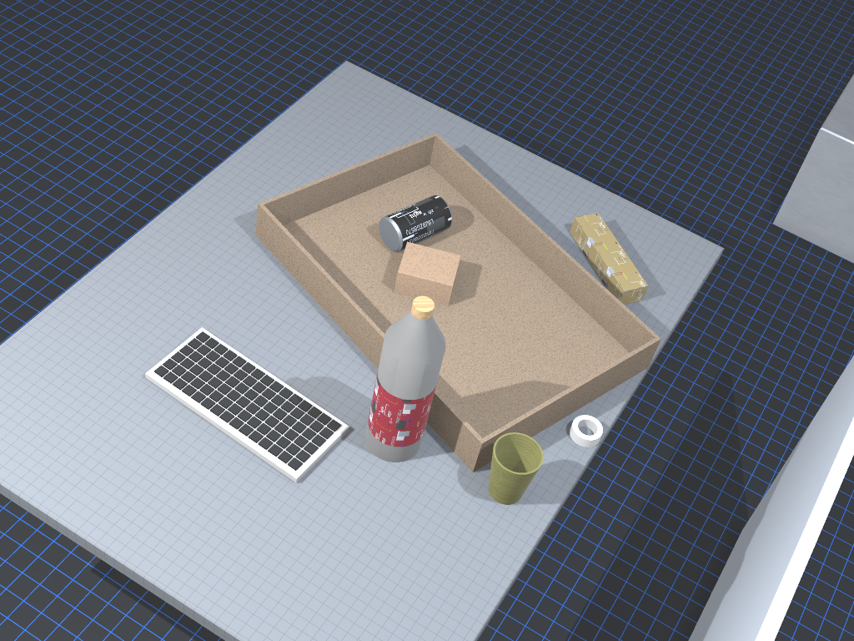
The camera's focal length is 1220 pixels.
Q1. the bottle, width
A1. Roughly 0.09 m.

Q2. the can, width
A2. Roughly 0.06 m.

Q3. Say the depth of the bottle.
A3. Maybe 1.73 m.

